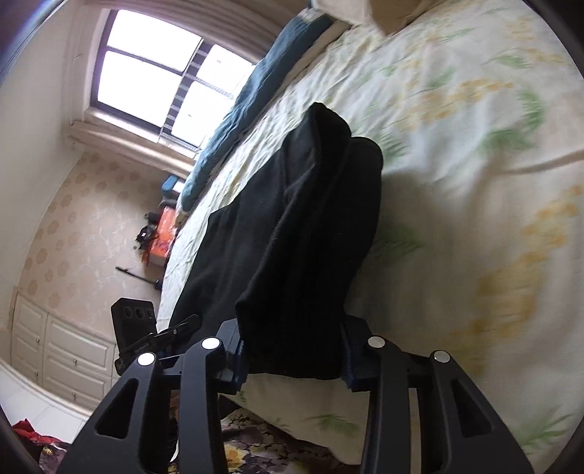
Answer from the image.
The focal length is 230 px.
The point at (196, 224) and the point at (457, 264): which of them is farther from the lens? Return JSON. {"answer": "point at (196, 224)"}
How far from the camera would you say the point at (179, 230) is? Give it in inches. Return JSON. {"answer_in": 58.1}
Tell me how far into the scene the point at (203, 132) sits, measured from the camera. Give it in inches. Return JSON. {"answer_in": 71.5}
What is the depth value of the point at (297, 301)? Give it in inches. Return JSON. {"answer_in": 3.7}
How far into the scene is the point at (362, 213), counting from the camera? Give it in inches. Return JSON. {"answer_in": 4.2}
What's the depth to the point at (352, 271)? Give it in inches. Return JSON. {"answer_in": 4.0}
